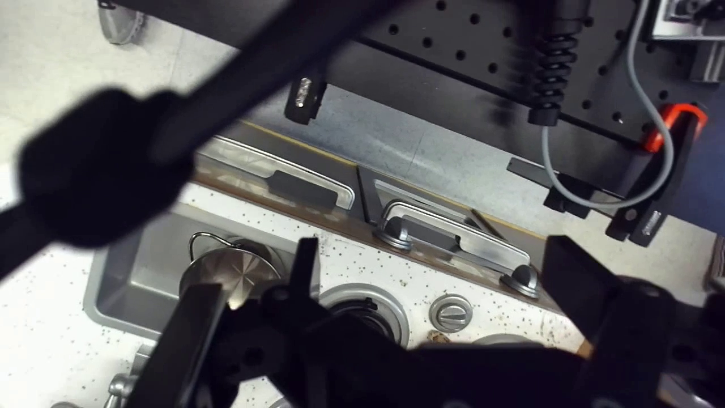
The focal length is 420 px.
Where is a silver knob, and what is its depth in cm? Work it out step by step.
Location: (451, 309)
Opposite edges: (429, 313), (472, 313)
Span in pixels = 472 − 429 = 43 px
Real span ≈ 5.4 cm
Depth = focal length × real span ÷ span in pixels = 420 × 5.4 ÷ 43 = 52.7 cm
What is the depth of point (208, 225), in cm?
50.7
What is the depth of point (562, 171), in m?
0.347
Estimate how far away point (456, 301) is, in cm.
52.5
